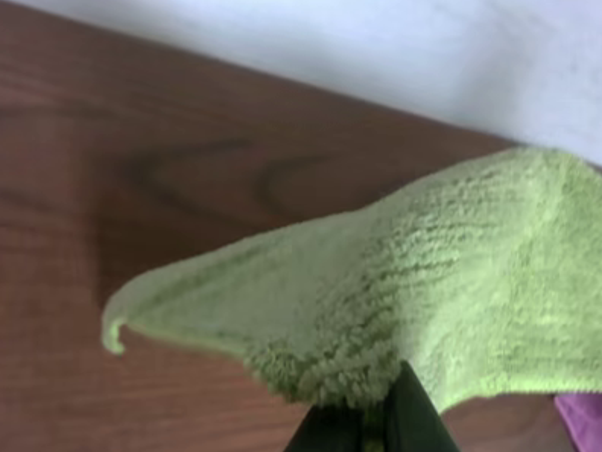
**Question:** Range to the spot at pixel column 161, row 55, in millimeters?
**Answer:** 378 mm

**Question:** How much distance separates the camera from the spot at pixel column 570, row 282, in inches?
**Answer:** 7.2 in

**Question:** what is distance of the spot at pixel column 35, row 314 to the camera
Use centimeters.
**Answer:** 29.3 cm

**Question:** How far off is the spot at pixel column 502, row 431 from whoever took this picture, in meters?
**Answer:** 0.463 m

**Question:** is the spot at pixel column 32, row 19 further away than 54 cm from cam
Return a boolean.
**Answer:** false

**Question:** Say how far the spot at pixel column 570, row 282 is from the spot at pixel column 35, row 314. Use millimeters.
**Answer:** 275 mm

